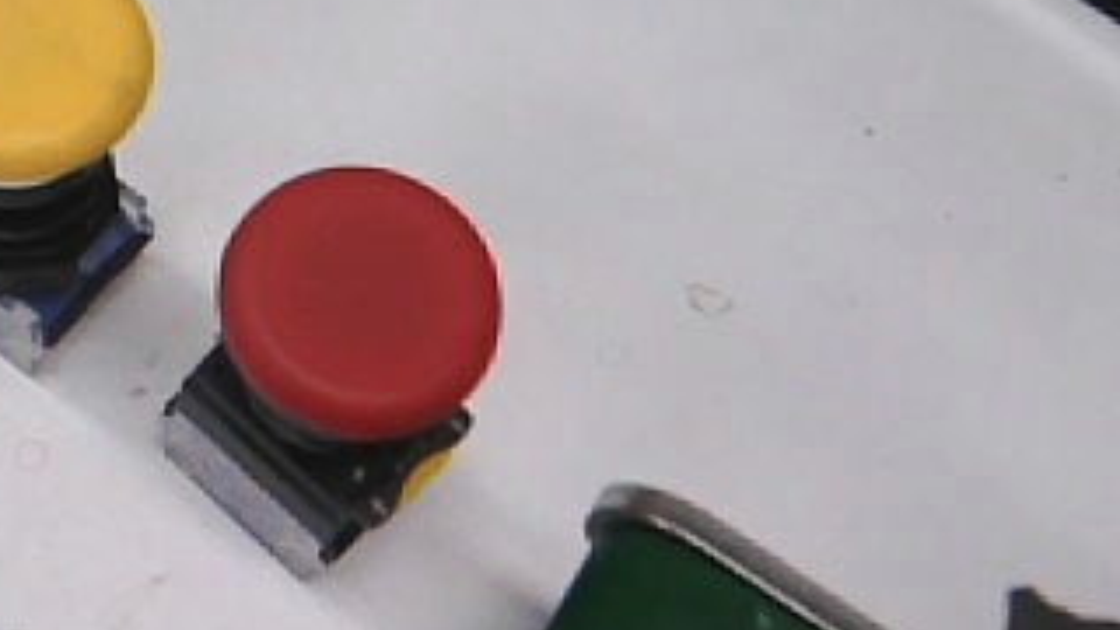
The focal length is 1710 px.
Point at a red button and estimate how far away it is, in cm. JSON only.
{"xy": [355, 278], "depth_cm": 22.7}
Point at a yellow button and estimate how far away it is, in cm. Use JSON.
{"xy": [5, 54], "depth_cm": 22.8}
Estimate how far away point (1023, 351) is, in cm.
34.0
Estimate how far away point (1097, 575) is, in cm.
32.5
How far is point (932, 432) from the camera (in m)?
0.327
